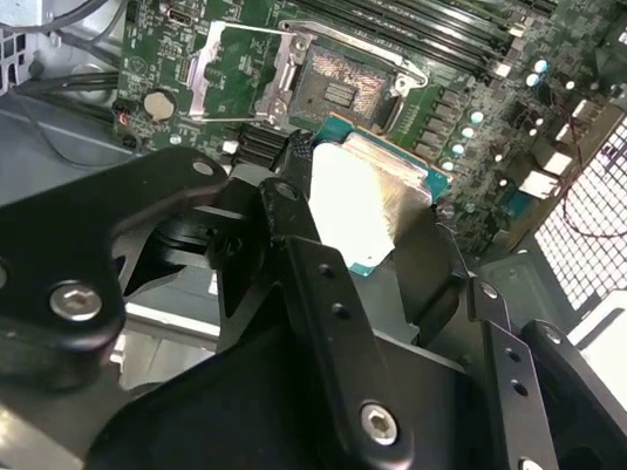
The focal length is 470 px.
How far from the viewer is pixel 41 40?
317 mm

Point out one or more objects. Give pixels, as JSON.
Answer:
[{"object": "silvery cpu cover", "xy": [210, 68]}]

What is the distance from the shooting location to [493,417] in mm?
74

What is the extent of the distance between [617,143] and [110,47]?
1.093 feet

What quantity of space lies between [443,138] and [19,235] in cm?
29.9

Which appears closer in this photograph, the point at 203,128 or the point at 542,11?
the point at 542,11

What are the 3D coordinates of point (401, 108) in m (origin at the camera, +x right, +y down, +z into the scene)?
(0.059, -0.085, 0.310)

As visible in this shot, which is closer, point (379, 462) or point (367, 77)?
point (379, 462)

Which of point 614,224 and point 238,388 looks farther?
point 614,224

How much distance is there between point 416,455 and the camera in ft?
0.220

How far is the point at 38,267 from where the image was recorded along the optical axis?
0.211 feet

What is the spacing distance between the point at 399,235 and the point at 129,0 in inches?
9.51

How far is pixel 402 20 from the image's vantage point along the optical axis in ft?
0.912

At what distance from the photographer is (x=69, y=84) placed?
32.6cm

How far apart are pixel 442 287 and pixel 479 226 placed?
26.7cm

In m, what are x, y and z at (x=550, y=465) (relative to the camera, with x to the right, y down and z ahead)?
(0.035, 0.034, 0.068)

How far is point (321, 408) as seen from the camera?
6.4 cm

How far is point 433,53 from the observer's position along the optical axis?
290 millimetres
